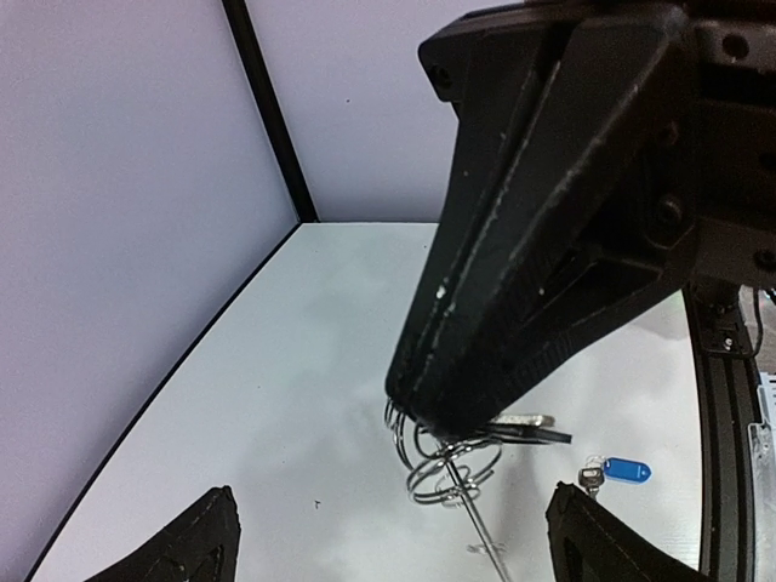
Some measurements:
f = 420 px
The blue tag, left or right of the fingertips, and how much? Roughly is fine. Right: 220 mm
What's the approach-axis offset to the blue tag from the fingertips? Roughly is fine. About 167 mm
